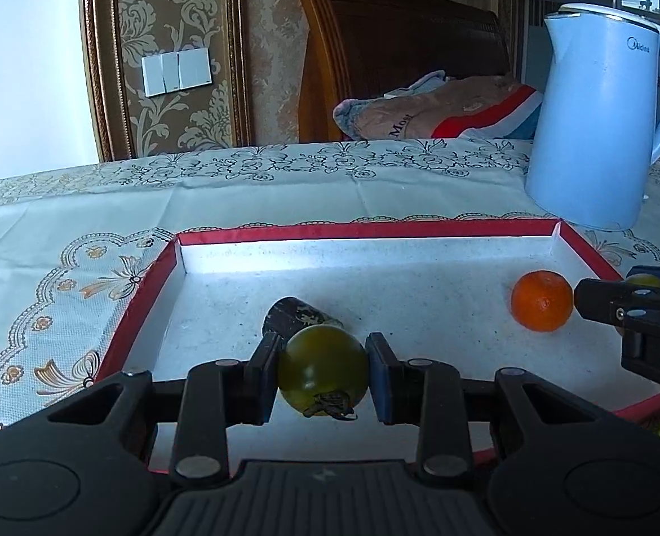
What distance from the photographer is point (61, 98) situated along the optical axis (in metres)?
0.706

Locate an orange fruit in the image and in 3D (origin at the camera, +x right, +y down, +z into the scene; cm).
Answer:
[541,301], at (13.3, 2.3, 24.3)

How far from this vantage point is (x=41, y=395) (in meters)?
0.202

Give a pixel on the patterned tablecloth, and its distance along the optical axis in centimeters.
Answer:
(17,261), 32.7 centimeters

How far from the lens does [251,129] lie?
105.7cm

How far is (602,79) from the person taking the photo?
0.317m

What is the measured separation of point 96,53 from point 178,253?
2.255 feet

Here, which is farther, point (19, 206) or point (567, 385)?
point (19, 206)

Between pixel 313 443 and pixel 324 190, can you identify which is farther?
pixel 324 190

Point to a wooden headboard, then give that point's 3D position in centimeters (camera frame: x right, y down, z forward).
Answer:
(401,35), at (25.1, -80.1, 128.7)

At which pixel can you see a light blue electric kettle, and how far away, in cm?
[603, 114], 33.1 cm

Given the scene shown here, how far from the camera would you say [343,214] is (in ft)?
1.328

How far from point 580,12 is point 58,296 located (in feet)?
1.755

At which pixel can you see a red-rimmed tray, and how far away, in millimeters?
(141, 312), 242 millimeters

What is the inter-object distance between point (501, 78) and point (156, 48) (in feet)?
5.131

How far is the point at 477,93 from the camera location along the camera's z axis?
1362mm

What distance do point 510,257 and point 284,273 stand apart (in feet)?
0.603

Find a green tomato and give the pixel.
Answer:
(323, 367)

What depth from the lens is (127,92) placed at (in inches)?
30.81

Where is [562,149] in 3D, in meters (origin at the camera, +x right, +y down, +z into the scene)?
(0.242, -0.119, 0.376)

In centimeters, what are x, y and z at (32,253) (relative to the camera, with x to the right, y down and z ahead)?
(-29.2, -1.0, 34.0)

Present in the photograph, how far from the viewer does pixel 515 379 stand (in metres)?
0.089

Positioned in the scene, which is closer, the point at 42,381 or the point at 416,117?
the point at 42,381
